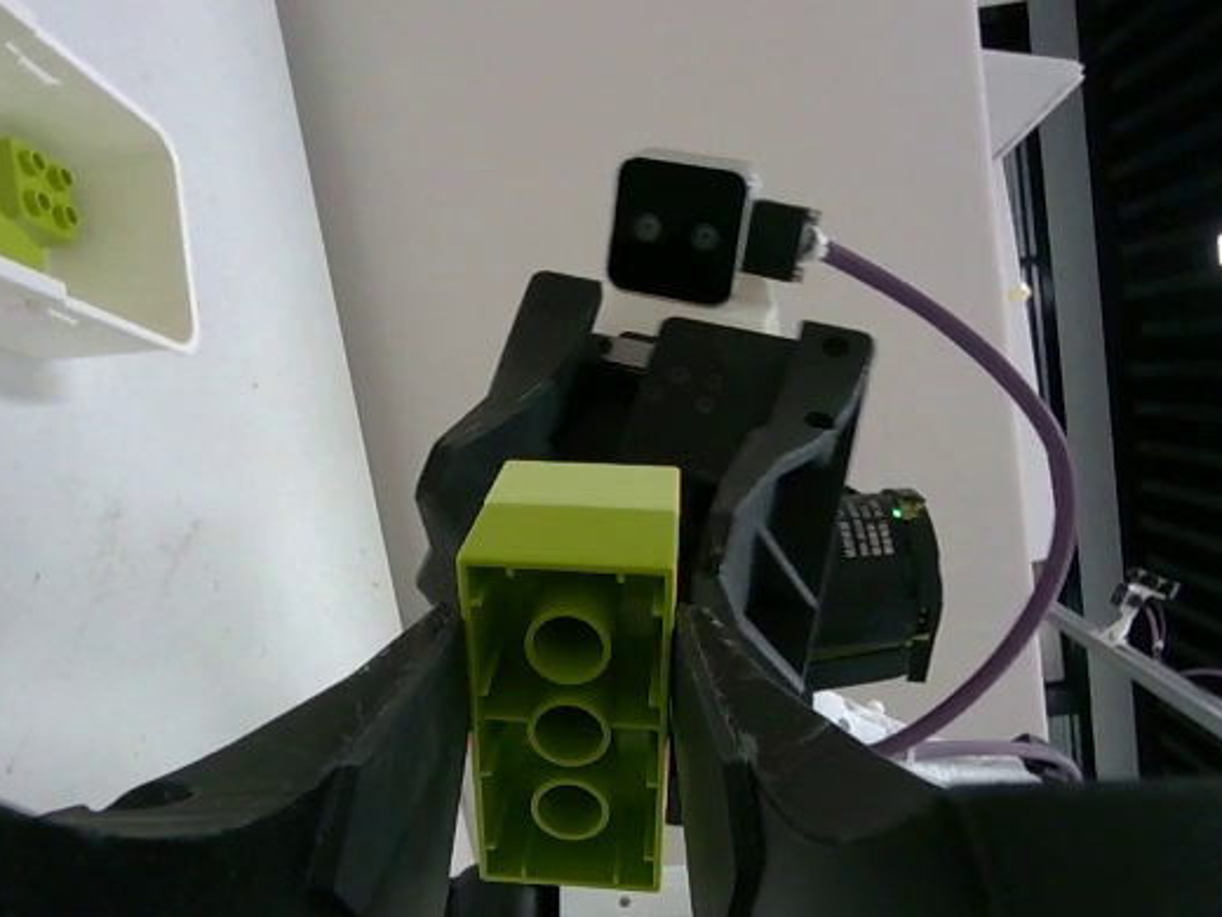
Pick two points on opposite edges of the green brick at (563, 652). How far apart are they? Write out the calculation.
Real size ≈ 7.1 cm
Opposite edges: (554, 881), (572, 463)
Apparent size = sqrt((572 - 554)^2 + (881 - 463)^2) = 418 px
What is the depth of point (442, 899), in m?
0.119
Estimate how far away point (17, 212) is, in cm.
34.2
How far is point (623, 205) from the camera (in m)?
0.280
